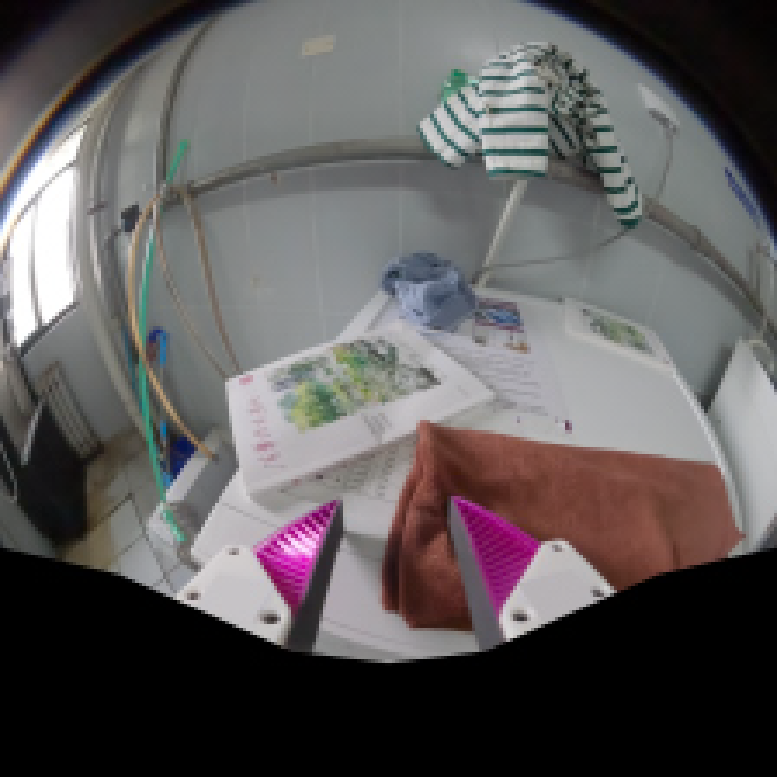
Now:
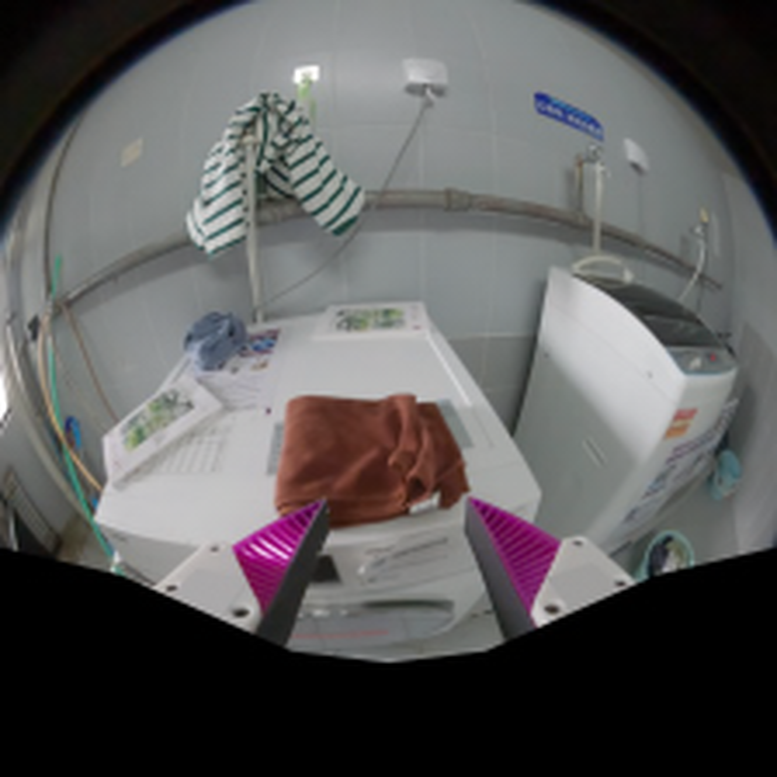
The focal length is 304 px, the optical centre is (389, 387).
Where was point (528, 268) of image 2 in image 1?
[720, 330]
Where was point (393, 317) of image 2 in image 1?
[639, 339]
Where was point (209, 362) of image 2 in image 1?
[439, 317]
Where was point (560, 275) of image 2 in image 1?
[746, 353]
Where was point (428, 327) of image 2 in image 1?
[673, 365]
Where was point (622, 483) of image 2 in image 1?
out of view
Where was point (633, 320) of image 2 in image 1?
out of view
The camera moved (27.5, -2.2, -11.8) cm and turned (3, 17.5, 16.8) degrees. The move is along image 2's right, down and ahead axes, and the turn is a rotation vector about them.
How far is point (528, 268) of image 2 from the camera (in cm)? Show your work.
Match in image 1: (720, 330)
Lens distortion: too large to triangulate
Depth by eye ≈ 76.2 cm
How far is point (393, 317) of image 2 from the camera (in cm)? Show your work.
Match in image 1: (639, 339)
Lens distortion: too large to triangulate
Depth by eye ≈ 66.4 cm
